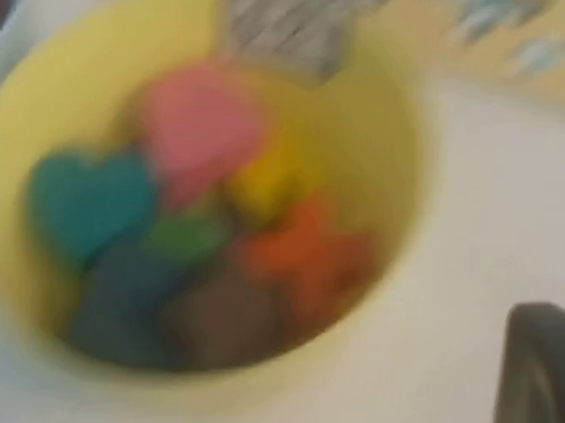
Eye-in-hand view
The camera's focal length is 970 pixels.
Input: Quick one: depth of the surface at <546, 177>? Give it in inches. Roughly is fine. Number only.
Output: 12
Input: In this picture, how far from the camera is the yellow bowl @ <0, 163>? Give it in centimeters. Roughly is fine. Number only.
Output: 27
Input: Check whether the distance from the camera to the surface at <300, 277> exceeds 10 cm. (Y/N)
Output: Y
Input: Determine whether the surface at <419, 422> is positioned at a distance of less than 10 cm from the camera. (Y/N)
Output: N
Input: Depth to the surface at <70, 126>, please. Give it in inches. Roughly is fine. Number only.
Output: 11
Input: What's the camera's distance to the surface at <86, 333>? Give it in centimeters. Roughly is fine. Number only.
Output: 25
